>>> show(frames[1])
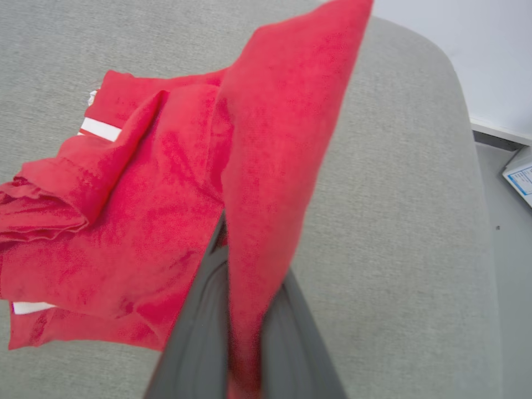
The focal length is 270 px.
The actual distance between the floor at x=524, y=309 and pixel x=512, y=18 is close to 66.5 cm.
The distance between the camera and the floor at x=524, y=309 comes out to 69.7 cm.
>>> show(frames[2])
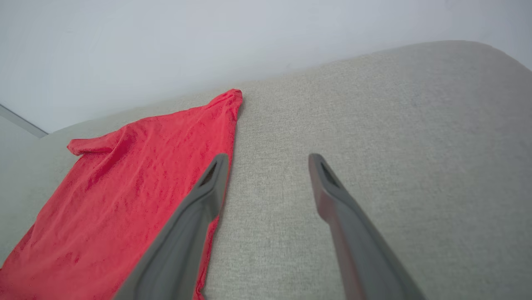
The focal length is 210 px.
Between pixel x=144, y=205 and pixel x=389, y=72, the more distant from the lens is pixel x=389, y=72.
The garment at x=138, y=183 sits 27.4 cm from the camera.
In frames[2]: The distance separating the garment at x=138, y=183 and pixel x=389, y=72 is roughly 38.6 cm.
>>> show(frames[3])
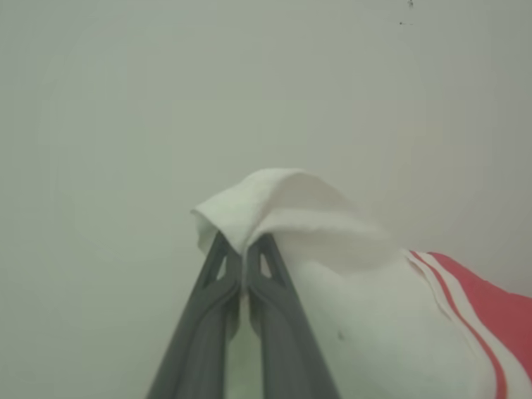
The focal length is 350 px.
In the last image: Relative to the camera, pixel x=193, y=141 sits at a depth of 27.8 cm.
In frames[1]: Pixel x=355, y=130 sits 27.0 cm from the camera.
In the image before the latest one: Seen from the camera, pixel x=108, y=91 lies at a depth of 63.0 cm.
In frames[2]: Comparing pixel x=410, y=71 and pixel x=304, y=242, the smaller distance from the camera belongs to pixel x=304, y=242.
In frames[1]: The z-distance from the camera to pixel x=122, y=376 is 17.0 cm.
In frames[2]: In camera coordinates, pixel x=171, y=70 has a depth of 55.9 cm.
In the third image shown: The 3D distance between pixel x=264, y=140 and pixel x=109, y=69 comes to 13.4 cm.
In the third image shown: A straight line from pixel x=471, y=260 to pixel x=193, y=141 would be 25.4 cm long.
